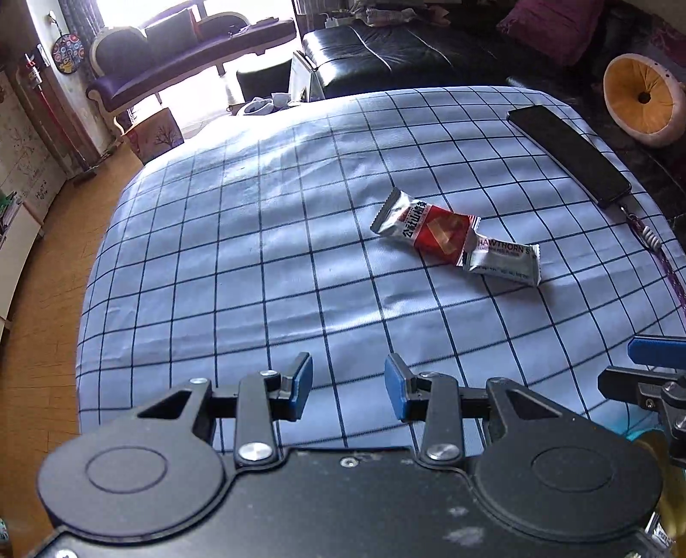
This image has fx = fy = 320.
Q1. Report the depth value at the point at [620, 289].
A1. Looks like 20.6 centimetres.

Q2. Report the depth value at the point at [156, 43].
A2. Looks like 161.1 centimetres.

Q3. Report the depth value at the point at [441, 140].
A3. Looks like 30.7 centimetres.

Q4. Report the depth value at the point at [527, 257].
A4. Looks like 21.5 centimetres.

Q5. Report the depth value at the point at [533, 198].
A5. Looks like 26.1 centimetres.

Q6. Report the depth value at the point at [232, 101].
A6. Looks like 193.0 centimetres.

